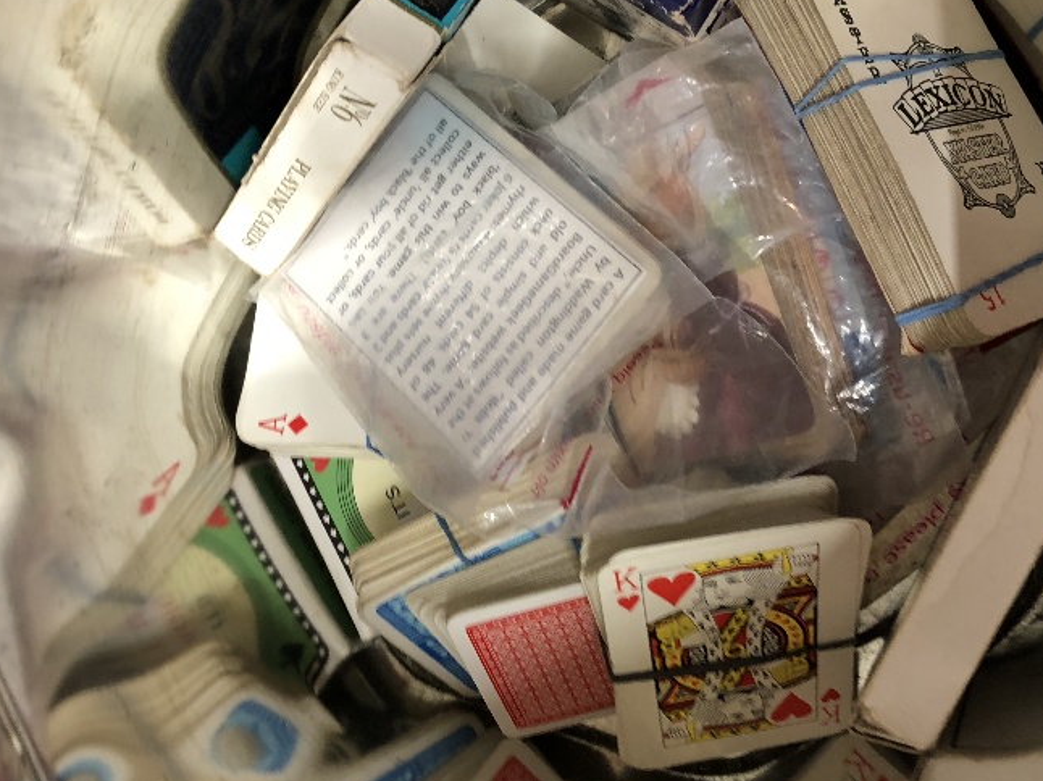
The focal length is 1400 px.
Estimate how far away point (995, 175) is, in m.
0.304
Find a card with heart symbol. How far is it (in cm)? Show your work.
Position in the image: (735, 641)
Opposite edges: (619, 705), (867, 554)
Apparent size = √((867 − 619)² + (705 − 554)²) = 290 px
Physical size ≈ 6.9 cm
Distance = focal length × physical size / apparent size = 1400 × 6.9 / 290 = 33.3 cm
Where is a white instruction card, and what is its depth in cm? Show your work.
Position in the image: (470, 273)
Opposite edges: (373, 154), (564, 386)
Apparent size = √((564 − 373)² + (386 − 154)²) = 301 px
Physical size ≈ 7.0 cm
Distance = focal length × physical size / apparent size = 1400 × 7.0 / 301 = 32.6 cm
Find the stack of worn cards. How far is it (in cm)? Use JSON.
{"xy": [929, 144], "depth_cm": 30.2}
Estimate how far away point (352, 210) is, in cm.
32.9
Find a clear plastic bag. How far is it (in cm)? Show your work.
Position in the image: (785, 234)
Opposite edges: (640, 60), (935, 496)
Apparent size = √((935 − 640)² + (496 − 60)²) = 526 px
Physical size ≈ 12.9 cm
Distance = focal length × physical size / apparent size = 1400 × 12.9 / 526 = 34.3 cm
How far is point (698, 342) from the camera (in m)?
0.348
